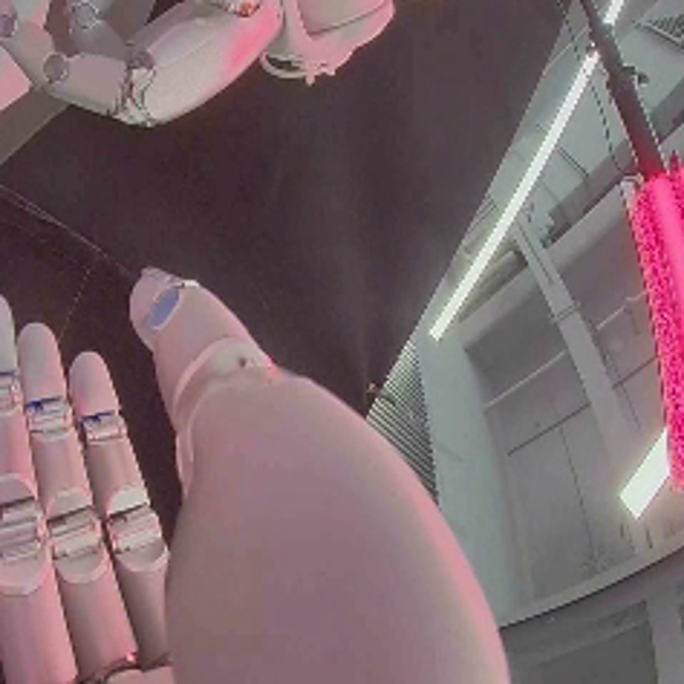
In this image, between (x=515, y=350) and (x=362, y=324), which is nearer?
(x=362, y=324)

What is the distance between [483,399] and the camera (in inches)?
114.97

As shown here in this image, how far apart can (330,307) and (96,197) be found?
2.488ft

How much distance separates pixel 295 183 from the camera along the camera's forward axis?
107.3 cm

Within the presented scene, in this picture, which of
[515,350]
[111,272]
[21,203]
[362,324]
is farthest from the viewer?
[515,350]

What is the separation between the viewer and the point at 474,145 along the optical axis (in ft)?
4.183

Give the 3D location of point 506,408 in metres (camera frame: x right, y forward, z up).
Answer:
(1.253, 2.886, -0.351)

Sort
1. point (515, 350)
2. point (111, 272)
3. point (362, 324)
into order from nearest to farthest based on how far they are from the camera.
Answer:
point (111, 272) → point (362, 324) → point (515, 350)

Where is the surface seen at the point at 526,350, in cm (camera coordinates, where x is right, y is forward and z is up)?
(137.1, 282.7, -0.9)

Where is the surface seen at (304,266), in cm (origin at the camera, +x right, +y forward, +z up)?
(-10.9, 119.5, 18.4)

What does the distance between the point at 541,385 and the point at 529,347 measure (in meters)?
0.230

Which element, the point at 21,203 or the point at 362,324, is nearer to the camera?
the point at 21,203

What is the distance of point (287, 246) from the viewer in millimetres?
1145

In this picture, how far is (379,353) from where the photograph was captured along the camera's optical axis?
1.490 m

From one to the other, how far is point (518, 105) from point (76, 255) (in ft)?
4.707

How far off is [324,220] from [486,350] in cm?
211.9

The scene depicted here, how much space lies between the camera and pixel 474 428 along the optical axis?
2574 mm

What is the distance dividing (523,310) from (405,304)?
182.1cm

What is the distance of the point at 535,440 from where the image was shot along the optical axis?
2.796 meters

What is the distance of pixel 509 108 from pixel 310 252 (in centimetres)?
82.2

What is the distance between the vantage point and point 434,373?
7.744 ft

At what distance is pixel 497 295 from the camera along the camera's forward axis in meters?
2.898

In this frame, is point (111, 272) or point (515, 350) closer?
point (111, 272)
